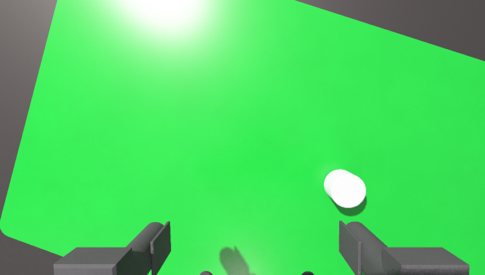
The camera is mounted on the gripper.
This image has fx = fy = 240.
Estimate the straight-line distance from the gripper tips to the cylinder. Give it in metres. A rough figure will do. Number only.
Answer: 0.09
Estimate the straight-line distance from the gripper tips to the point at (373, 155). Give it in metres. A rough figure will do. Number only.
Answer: 0.13
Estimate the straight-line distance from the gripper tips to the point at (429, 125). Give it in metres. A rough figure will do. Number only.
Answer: 0.17
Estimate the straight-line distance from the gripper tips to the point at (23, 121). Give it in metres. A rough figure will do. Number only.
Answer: 0.23
